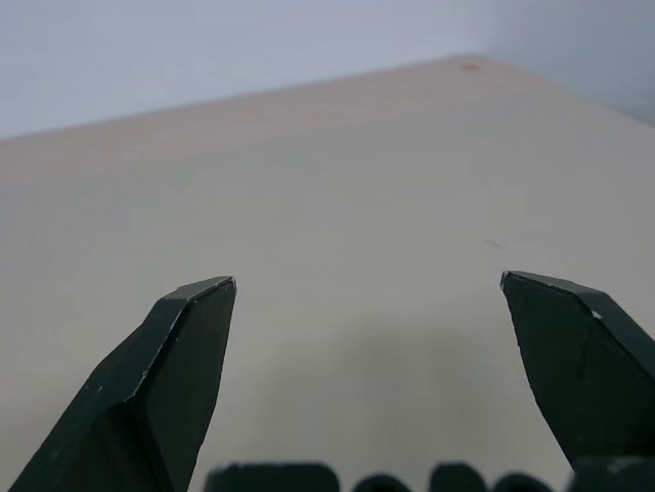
From the camera, how far is pixel x=567, y=291? Report lengths in centimetres. Roughly is fine. Use a full sentence. -> Pixel x=567, y=291 lies at roughly 8 centimeters from the camera.
Find the depth of pixel x=542, y=320. Report lengths in centimetres. Roughly is fine. Use a full sentence. -> Pixel x=542, y=320 sits 8 centimeters from the camera.
is pixel x=593, y=392 further away than 20 centimeters from cam
Yes or no? -> no
Depth of pixel x=571, y=460 from the viewer? Report lengths in centimetres. Roughly is fine. Use a full sentence. -> Pixel x=571, y=460 lies at roughly 8 centimeters from the camera.
Is the gap between the camera and pixel x=190, y=298 smaller than 10 centimeters? Yes or no? -> yes
Determine the distance from pixel x=190, y=298 to pixel x=542, y=320. Report lengths in centimetres. Roughly is fine. Use a full sentence. -> Measured point to point, pixel x=190, y=298 and pixel x=542, y=320 are 7 centimeters apart.
